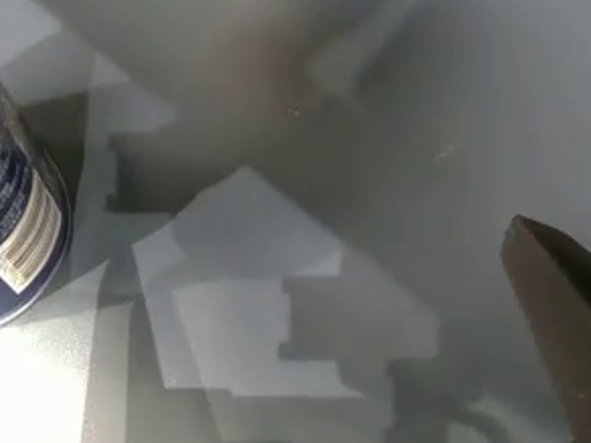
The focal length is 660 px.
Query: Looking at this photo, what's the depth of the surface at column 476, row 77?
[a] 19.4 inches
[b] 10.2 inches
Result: [b]
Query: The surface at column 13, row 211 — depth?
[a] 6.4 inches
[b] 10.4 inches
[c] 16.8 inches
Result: [a]
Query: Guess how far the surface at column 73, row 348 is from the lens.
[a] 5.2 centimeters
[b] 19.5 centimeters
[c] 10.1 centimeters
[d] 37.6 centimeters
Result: [b]
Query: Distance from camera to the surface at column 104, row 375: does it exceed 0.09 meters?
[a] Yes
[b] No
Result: [a]
